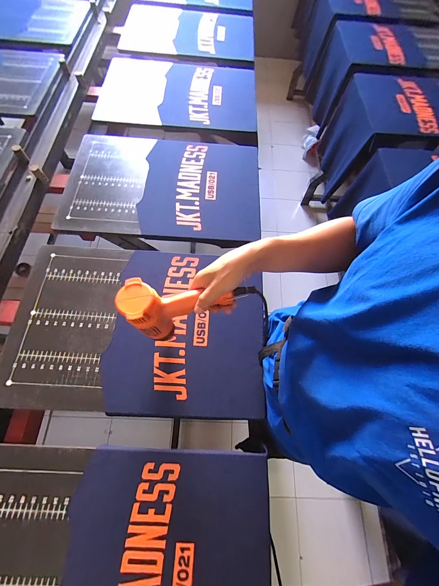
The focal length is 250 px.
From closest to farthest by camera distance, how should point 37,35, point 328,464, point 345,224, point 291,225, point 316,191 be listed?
point 328,464 → point 345,224 → point 37,35 → point 316,191 → point 291,225

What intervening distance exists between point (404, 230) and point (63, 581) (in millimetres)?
749

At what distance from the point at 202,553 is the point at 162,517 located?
0.092m

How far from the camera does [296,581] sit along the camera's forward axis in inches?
44.05

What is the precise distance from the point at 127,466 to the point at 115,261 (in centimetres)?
47.4

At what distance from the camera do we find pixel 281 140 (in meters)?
2.315

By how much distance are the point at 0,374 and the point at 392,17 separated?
247.4 centimetres

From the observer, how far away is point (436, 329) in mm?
211

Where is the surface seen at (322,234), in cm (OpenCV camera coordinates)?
(17.4, -9.8, 42.5)

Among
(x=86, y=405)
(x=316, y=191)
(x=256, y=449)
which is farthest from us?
(x=316, y=191)

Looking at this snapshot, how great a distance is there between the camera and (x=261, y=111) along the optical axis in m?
2.363

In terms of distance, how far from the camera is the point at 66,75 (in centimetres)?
101.0

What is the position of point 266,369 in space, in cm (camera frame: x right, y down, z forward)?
(10.0, 16.4, 53.6)

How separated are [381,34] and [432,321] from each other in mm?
1956

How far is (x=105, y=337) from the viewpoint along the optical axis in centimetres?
59.6

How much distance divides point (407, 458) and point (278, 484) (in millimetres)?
1350

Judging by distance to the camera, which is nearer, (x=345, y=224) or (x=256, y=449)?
(x=345, y=224)

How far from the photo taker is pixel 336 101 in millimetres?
1365

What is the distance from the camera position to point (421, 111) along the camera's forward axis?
110.7 cm

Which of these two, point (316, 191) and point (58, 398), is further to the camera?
point (316, 191)

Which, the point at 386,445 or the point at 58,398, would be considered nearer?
the point at 386,445

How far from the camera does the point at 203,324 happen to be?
0.620m

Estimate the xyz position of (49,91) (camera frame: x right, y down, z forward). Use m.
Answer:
(-0.714, -0.846, 1.056)
